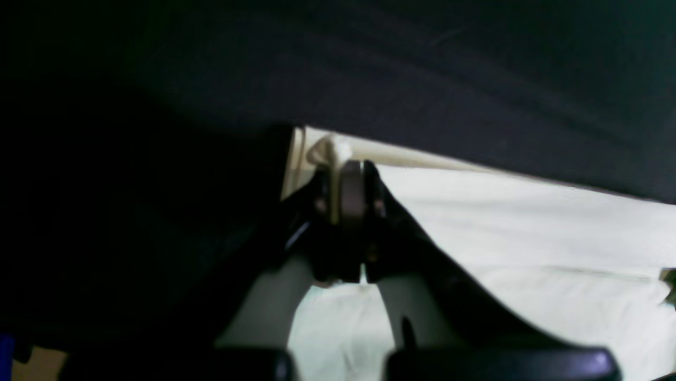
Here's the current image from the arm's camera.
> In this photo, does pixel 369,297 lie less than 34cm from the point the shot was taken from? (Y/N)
Y
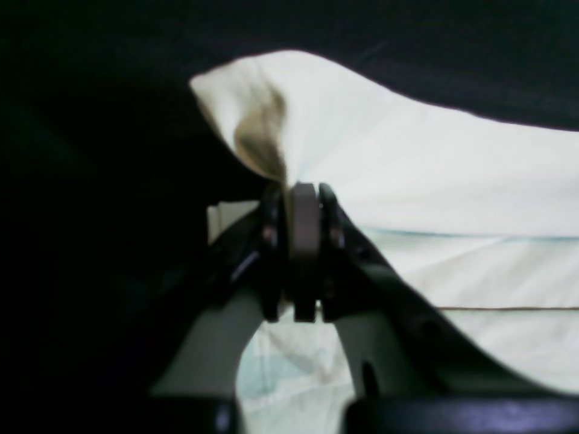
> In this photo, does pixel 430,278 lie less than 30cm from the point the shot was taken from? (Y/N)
Y
